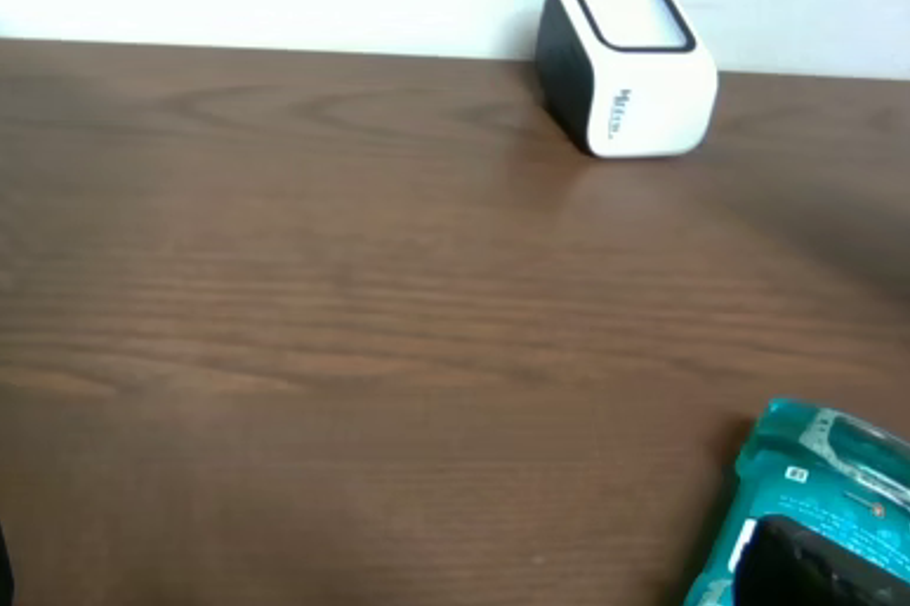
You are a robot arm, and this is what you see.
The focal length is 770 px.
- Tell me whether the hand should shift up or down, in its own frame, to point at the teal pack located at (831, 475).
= down
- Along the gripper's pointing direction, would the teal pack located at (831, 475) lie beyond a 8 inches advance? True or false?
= False.
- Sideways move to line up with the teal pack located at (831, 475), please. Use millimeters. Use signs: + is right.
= +153
